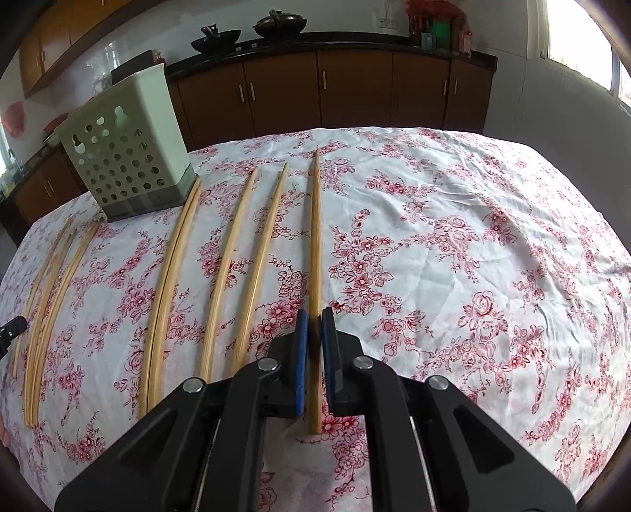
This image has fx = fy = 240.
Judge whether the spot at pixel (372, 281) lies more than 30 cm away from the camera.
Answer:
No.
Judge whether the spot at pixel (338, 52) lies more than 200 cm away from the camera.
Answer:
No.
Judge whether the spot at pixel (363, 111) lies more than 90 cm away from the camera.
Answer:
Yes.
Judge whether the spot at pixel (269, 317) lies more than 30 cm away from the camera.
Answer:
No.
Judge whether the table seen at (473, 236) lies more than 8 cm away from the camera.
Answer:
Yes.
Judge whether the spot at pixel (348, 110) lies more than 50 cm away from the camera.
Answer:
Yes.
